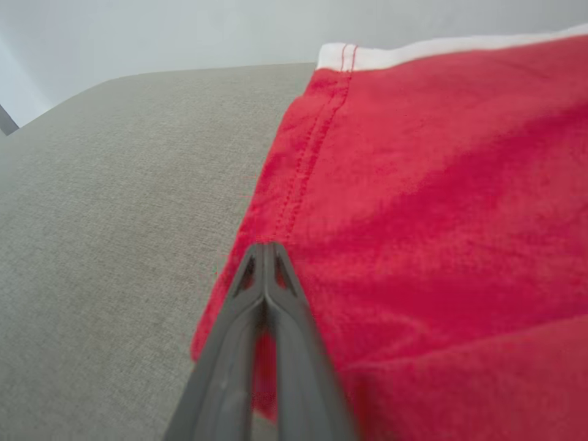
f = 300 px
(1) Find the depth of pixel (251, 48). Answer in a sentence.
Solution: Along the camera's viewing axis, pixel (251, 48) is 0.515 m out.
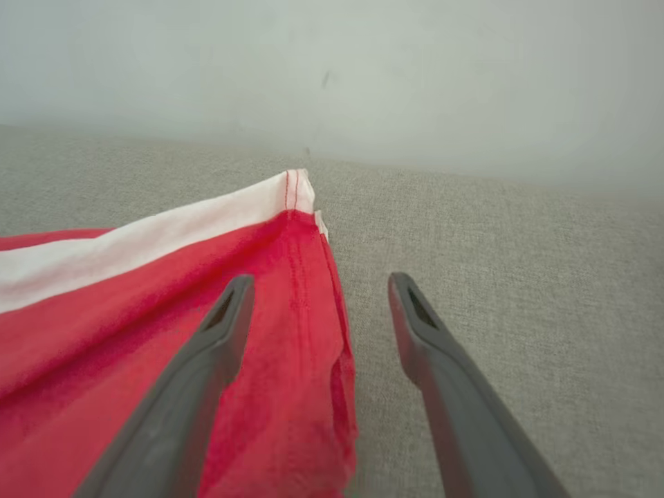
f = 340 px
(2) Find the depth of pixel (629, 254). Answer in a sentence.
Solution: Along the camera's viewing axis, pixel (629, 254) is 0.200 m out.
